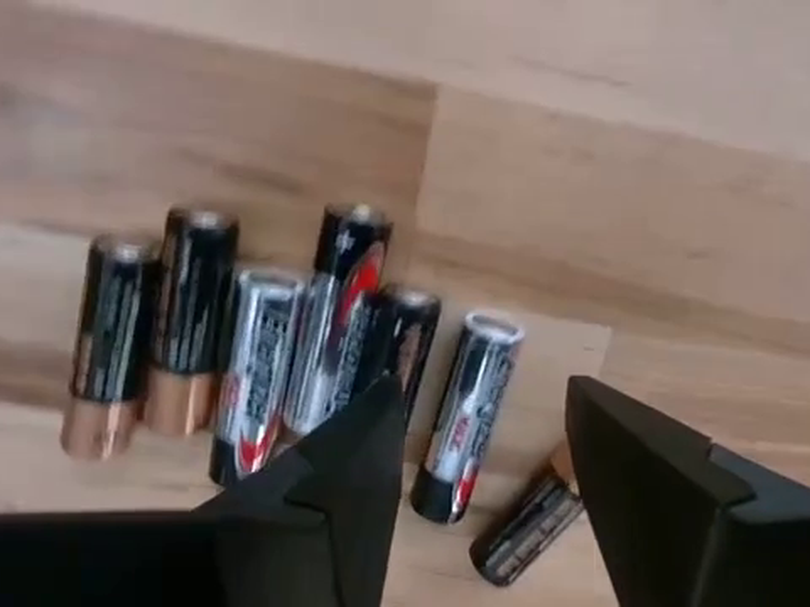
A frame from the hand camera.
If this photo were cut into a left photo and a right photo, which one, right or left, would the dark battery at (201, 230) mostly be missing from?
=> right
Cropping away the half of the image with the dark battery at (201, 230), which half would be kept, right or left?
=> right
